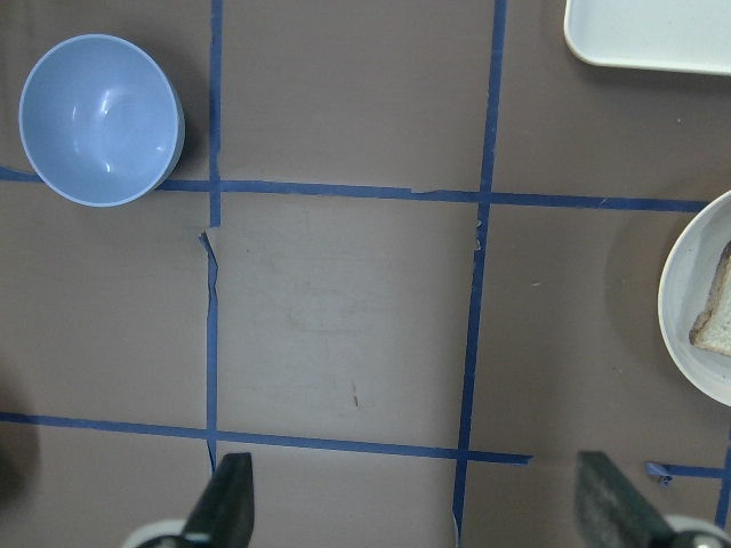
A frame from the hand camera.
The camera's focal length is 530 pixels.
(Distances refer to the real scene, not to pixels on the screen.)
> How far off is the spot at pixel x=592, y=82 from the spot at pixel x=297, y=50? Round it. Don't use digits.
twenty-five centimetres
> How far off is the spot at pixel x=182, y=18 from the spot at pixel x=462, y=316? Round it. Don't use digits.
thirty-six centimetres
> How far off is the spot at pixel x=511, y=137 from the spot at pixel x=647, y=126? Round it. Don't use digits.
eleven centimetres
